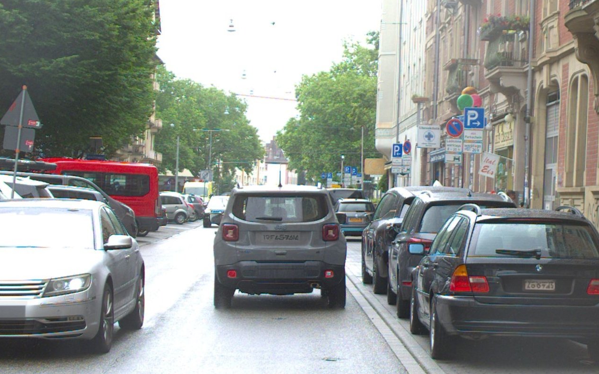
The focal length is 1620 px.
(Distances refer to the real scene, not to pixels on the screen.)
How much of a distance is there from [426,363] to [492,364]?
1.92ft

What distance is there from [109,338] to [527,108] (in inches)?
964

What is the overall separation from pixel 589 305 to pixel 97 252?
4784 mm

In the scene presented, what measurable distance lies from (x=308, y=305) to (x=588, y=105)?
11759 mm

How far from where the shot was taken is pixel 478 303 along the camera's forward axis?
14217 mm

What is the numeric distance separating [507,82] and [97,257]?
24.7 meters

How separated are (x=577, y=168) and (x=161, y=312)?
13998mm

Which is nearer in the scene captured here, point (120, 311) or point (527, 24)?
point (120, 311)

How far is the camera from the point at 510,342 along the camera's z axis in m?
14.2

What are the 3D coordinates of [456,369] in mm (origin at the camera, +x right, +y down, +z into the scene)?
(1376, 1590, 14163)

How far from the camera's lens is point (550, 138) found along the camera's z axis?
35502 millimetres

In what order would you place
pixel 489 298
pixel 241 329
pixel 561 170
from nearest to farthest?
1. pixel 489 298
2. pixel 241 329
3. pixel 561 170

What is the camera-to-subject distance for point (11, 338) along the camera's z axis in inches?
587

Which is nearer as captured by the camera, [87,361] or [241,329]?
[87,361]

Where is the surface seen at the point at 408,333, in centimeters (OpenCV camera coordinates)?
(121, 160, 1783)

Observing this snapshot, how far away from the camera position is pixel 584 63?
3166cm

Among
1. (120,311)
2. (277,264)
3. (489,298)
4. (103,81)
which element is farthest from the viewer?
(103,81)

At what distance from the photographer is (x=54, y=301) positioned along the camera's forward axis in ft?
48.1

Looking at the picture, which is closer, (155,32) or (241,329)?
(241,329)

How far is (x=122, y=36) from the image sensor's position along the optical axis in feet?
180

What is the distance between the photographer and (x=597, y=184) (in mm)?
30263

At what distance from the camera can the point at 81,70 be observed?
54228mm

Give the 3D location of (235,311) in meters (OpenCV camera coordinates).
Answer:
(-0.81, 1.58, 20.57)
